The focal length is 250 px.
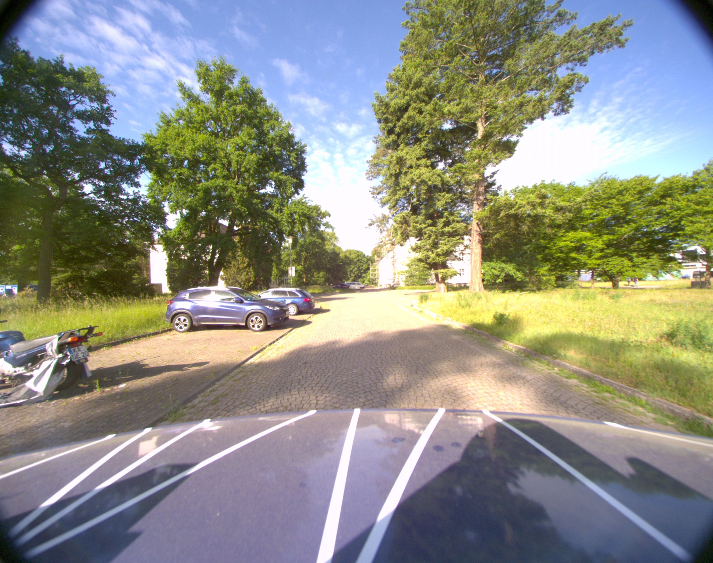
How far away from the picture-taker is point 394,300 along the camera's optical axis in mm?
22567

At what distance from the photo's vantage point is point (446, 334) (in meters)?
8.09

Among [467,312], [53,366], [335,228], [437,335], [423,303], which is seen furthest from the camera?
[335,228]

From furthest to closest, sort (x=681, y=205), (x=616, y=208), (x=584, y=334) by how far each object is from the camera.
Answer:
(x=616, y=208), (x=681, y=205), (x=584, y=334)

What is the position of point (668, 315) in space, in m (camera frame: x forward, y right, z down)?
(8.37, 10.38, 1.03)

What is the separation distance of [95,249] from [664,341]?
36237 mm

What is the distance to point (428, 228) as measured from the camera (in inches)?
781

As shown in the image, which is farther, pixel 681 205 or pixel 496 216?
pixel 681 205

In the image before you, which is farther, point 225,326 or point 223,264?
point 223,264

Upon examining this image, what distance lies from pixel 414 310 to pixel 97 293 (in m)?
30.3

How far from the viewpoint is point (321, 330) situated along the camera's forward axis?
368 inches

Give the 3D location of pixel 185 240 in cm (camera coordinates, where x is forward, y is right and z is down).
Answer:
(3283, -2257, -581)

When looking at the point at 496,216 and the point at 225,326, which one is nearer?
the point at 225,326

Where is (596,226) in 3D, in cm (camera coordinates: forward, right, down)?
(2477, 2360, -572)

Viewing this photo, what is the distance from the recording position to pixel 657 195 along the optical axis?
20646 millimetres

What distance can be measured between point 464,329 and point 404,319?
3079 millimetres

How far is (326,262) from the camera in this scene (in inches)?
2981

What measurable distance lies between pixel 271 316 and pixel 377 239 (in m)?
17.9

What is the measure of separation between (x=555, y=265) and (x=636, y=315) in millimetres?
25286

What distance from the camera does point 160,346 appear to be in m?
7.46

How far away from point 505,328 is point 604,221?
30285mm

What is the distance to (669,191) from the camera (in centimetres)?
2046

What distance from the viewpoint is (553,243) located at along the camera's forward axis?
1009 inches
